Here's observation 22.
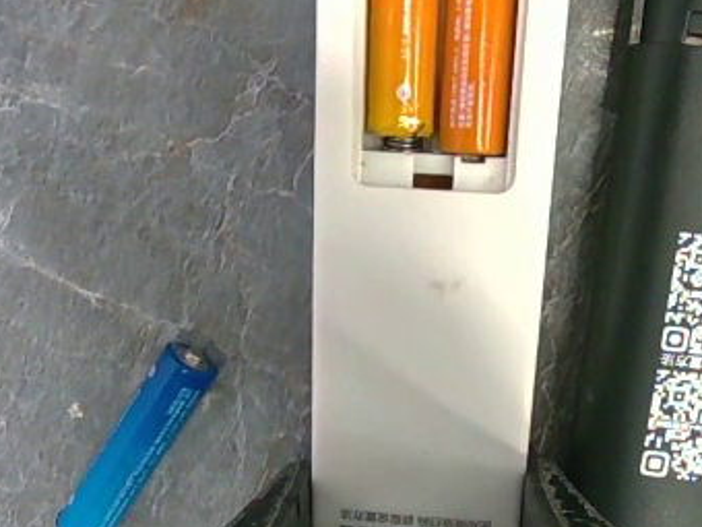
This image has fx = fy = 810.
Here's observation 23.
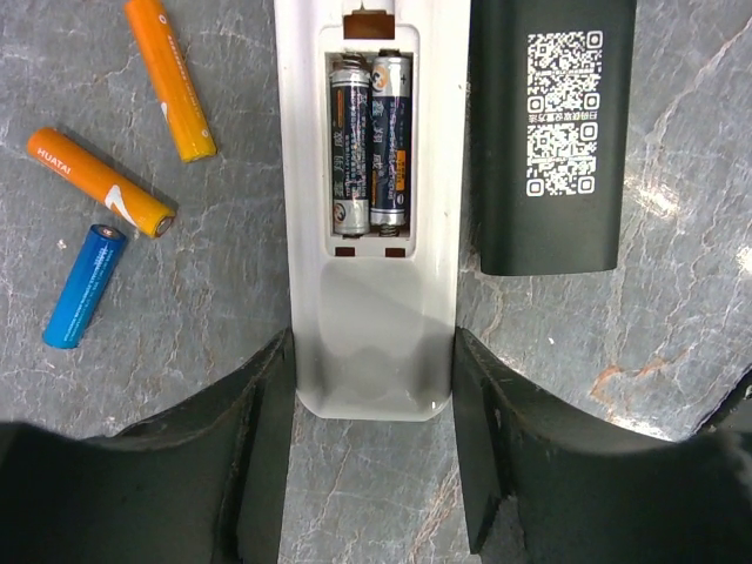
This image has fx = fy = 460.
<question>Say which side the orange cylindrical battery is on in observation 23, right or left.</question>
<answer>Left</answer>
